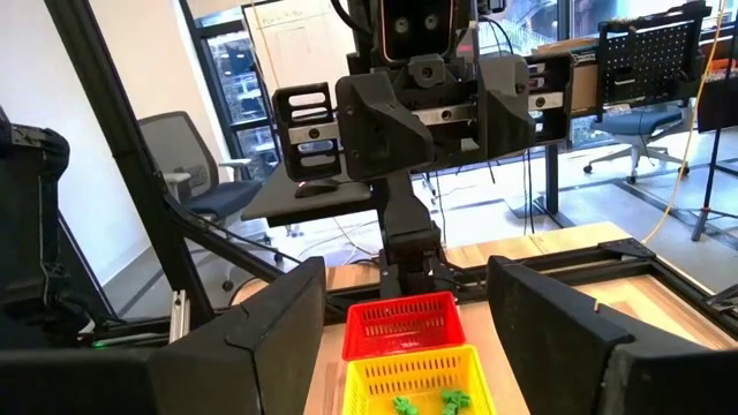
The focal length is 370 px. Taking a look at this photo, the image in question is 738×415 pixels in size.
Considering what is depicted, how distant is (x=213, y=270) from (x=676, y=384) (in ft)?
8.97

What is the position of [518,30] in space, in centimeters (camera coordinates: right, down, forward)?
(124.1, -154.0, 323.1)

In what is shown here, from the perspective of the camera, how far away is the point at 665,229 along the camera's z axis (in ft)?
7.15

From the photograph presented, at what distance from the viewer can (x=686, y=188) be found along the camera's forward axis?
8.452ft

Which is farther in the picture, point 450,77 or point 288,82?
point 288,82

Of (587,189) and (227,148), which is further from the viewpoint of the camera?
(227,148)

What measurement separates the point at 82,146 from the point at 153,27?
3.713ft

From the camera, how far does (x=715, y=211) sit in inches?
86.00

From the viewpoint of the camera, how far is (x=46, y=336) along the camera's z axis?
1.999 feet

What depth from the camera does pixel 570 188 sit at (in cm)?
296.5

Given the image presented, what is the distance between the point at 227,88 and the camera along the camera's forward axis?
11.117 feet

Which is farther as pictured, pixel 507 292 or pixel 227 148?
pixel 227 148

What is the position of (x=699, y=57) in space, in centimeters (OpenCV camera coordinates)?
(163.2, -75.7, 186.4)

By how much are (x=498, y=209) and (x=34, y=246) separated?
2685mm

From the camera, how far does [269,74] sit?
2980 mm

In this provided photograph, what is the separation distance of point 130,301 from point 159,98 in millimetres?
1666

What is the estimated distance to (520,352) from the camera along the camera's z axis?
0.09 metres

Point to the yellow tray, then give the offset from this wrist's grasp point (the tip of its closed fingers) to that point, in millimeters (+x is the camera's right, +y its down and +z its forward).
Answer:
[406, 377], offset (26, 188, 341)
